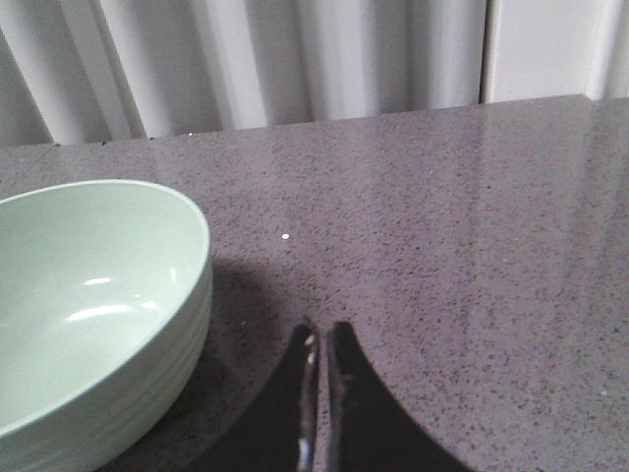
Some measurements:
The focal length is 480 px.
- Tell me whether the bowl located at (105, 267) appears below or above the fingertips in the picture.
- Above
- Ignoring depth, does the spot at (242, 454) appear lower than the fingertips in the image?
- Yes
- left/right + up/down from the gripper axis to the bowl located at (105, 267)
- Left: 0.147 m / down: 0.076 m
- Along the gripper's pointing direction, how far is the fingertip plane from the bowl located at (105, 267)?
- 0.211 m
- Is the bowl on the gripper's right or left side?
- Left
